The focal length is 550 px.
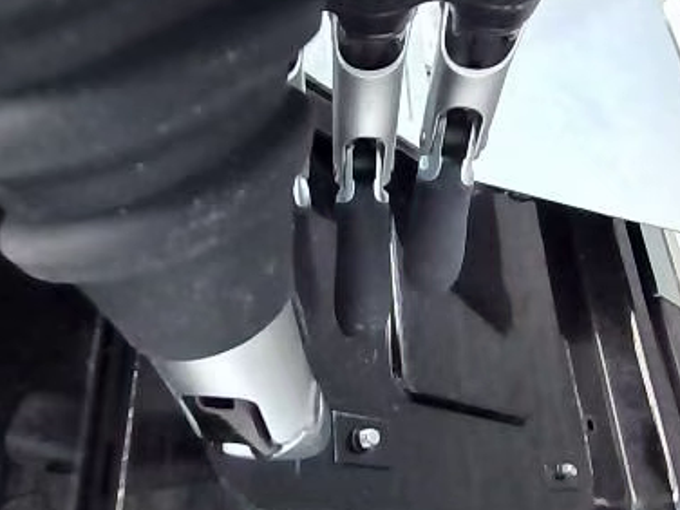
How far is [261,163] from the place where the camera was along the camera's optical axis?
6.8cm

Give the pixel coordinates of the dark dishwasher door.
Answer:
[521, 418]

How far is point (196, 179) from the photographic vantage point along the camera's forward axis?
0.07m

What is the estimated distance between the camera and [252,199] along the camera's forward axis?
7.4cm

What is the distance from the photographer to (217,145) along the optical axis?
0.215ft

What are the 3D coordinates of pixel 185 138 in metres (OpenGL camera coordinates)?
(-0.018, 0.013, -0.062)

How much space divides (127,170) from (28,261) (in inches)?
0.77

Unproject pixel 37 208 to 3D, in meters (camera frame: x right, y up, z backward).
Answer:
(-0.037, 0.006, -0.064)

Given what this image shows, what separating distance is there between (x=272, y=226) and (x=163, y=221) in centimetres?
1.4

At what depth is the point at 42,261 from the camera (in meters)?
0.07

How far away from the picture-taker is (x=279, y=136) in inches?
2.56

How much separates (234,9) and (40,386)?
78 mm

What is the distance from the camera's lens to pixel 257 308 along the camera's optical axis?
0.07 metres

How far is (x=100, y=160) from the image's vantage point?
2.34 inches

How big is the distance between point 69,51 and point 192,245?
0.075ft
